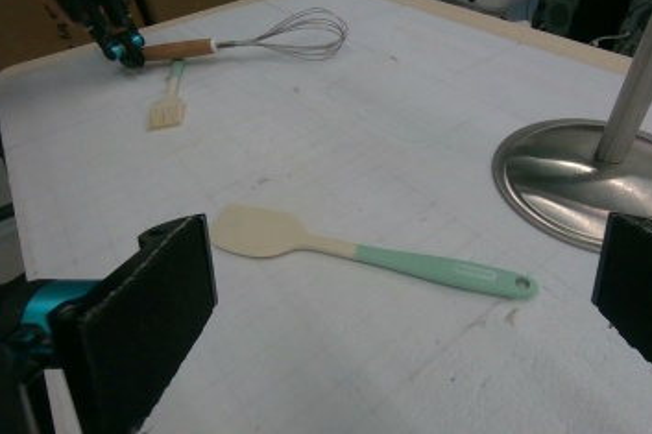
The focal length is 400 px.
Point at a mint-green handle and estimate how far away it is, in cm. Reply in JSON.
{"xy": [462, 274], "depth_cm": 22.8}
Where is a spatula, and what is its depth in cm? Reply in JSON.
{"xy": [255, 231], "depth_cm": 27.2}
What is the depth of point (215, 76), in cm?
45.3
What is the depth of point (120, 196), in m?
0.311
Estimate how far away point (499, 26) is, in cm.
49.8
